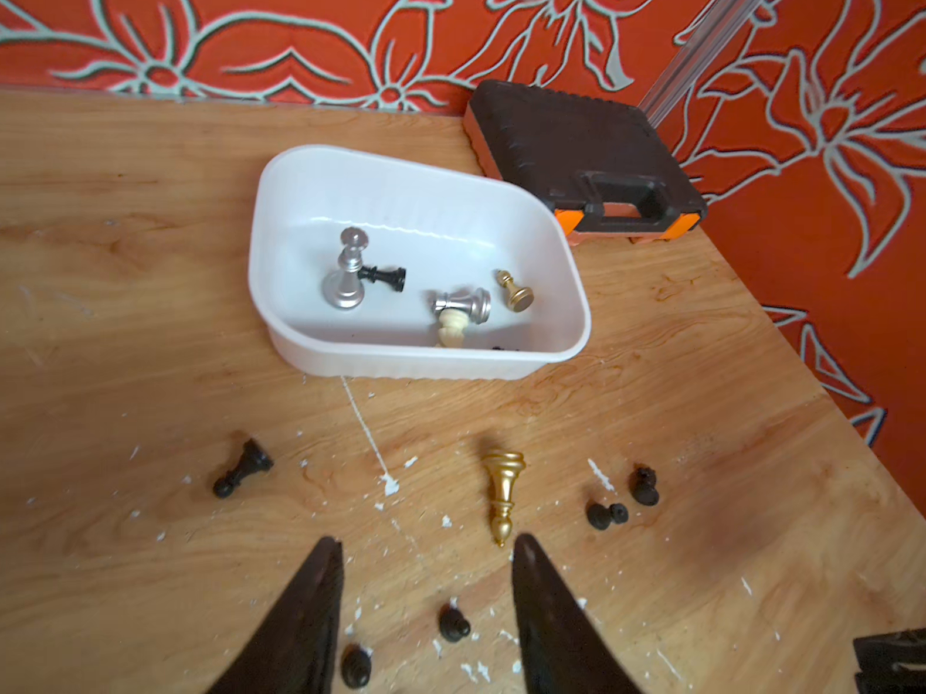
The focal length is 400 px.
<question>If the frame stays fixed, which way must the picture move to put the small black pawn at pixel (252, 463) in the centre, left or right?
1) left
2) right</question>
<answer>2)</answer>
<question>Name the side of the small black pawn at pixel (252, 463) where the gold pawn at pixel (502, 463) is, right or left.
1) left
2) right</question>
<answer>2)</answer>
